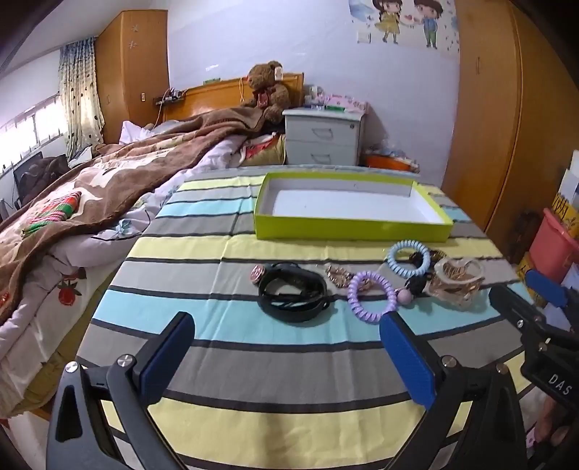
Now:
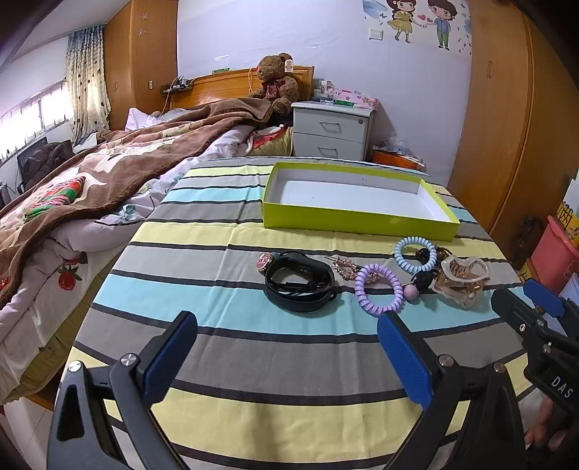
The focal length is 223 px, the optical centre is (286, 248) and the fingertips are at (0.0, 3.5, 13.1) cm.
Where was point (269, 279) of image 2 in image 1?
[263, 291]
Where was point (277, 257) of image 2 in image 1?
[269, 269]
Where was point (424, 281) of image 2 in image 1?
[417, 285]
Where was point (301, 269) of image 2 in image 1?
[294, 279]
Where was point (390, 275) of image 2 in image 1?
[383, 281]
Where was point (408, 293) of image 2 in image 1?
[402, 297]
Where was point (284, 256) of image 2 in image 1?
[276, 268]
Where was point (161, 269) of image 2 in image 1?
[158, 283]
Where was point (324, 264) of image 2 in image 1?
[316, 274]
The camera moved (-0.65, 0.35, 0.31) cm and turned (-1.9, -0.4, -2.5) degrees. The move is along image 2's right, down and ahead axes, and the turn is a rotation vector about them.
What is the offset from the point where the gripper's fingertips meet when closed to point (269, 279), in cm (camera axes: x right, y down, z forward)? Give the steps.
Same point in image 1: (263, 291)
Lens distortion: small
With the camera's turn undone = (263, 291) rotated by (1.9, 0.4, 2.5) degrees = (263, 282)
Parallax in x = 263 - 269 = -6 px, too small to triangulate
Depth by eye ≈ 20.7 cm
Right of the camera = (x - centre x) * depth / focal length = (269 - 286) * 20.7 / 223 = -1.6 cm
Down from the camera = (y - centre y) * depth / focal length = (279 - 248) * 20.7 / 223 = 2.9 cm
Offset = (right, down, depth) - fingertips = (-1.6, 2.9, 20.7) - (0.0, 3.5, 13.1) = (-1.6, -0.6, 7.6) cm
Between the fingers? no
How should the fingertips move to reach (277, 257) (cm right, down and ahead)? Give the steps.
Same point in image 1: (269, 269)
Lens distortion: small
With the camera's turn undone = (269, 269) rotated by (1.9, 0.4, 2.5) degrees = (270, 261)
Parallax in x = 270 - 277 = -7 px, too small to triangulate
Depth by eye ≈ 22.1 cm
Right of the camera = (x - centre x) * depth / focal length = (277 - 286) * 22.1 / 223 = -0.9 cm
Down from the camera = (y - centre y) * depth / focal length = (257 - 248) * 22.1 / 223 = 0.9 cm
Offset = (right, down, depth) - fingertips = (-0.9, 0.9, 22.1) - (0.0, 3.5, 13.1) = (-0.9, -2.6, 9.0) cm
Between the fingers? no
